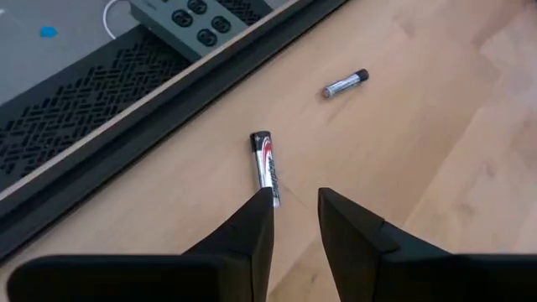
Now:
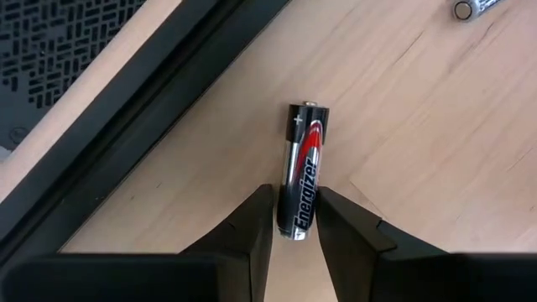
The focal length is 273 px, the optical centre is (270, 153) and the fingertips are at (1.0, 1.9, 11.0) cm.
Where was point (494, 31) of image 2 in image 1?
[346, 104]
